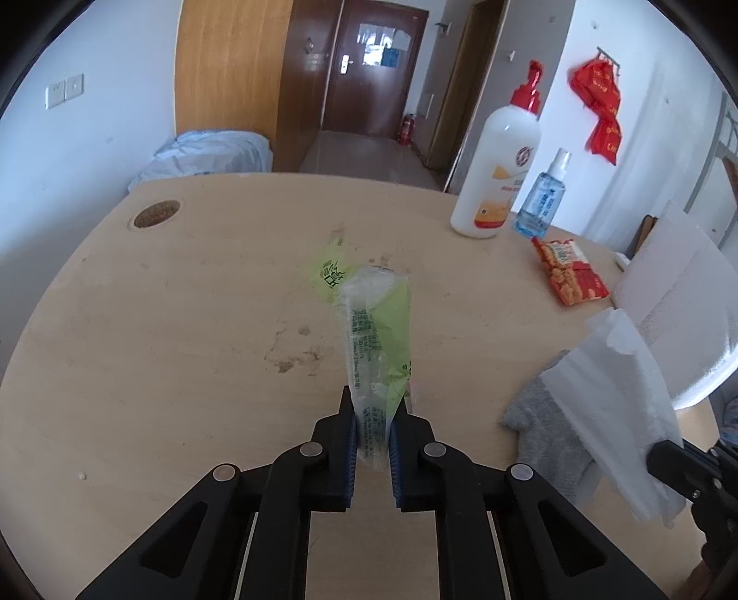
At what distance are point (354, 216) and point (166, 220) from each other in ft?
0.638

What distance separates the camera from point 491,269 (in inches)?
9.69

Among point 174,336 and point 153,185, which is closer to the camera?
point 174,336

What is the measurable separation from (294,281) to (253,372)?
75 mm

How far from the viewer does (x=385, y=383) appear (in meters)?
0.096

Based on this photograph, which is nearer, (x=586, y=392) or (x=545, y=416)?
(x=586, y=392)

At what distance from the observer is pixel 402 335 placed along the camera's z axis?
0.305 ft

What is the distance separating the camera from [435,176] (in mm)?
2438

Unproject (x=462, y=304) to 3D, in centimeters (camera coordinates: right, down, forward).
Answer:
(6.9, -1.3, 20.6)

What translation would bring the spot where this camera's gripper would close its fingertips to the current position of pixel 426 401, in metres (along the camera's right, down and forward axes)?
(0.031, 0.009, 0.019)

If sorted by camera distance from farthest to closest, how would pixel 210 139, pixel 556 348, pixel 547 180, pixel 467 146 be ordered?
pixel 467 146
pixel 210 139
pixel 547 180
pixel 556 348

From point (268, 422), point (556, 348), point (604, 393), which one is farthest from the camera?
point (556, 348)

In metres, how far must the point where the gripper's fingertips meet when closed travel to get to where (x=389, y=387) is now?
0.037

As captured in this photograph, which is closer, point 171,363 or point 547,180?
point 171,363

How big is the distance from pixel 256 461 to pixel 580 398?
0.149 metres

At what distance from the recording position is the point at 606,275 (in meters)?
0.319

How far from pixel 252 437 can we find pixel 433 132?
122.24 inches

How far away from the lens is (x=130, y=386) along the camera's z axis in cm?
11.8

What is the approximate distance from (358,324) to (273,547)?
0.068 m

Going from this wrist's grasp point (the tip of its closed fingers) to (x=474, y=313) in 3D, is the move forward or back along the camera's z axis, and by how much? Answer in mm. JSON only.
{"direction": "forward", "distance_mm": 72}

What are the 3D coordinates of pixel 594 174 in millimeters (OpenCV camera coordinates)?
(1359, -895, 1147)

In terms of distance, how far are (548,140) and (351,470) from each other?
1.679 m

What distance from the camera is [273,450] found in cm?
11.9

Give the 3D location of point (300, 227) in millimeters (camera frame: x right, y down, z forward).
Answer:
(-62, -83, 236)

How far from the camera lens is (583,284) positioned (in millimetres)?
242

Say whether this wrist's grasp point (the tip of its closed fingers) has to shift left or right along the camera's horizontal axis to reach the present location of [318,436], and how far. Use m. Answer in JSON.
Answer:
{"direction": "left", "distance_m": 0.017}

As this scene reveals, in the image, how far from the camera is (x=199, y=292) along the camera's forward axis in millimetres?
170
